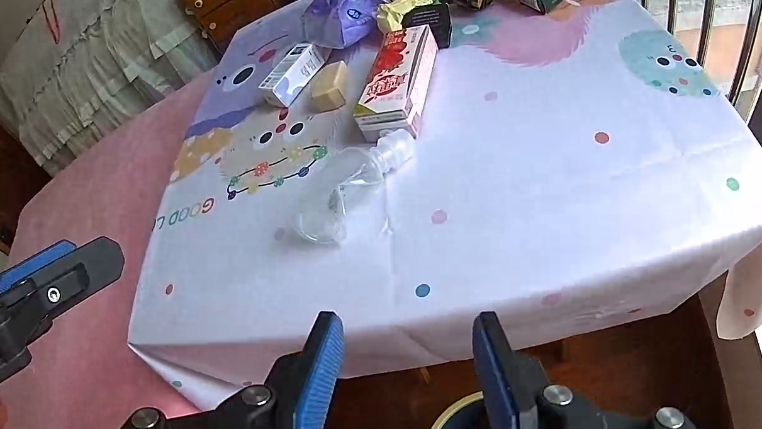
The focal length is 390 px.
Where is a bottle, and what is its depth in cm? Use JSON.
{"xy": [354, 172], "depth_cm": 35.5}
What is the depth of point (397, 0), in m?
0.449
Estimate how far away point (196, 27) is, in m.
1.529
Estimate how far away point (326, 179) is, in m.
0.372
